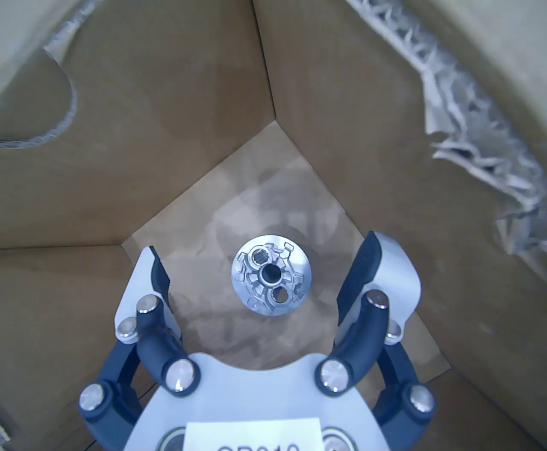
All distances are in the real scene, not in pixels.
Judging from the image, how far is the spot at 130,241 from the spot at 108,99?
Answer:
about 0.170 m
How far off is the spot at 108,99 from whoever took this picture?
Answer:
about 0.096 m
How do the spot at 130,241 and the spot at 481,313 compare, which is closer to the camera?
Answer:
the spot at 481,313
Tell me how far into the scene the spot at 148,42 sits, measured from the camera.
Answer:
about 0.084 m
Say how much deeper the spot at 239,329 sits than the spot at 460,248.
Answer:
about 0.129 m
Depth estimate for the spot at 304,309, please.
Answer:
about 0.197 m
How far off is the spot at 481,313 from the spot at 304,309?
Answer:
about 0.132 m
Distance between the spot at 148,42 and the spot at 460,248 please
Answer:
about 0.156 m
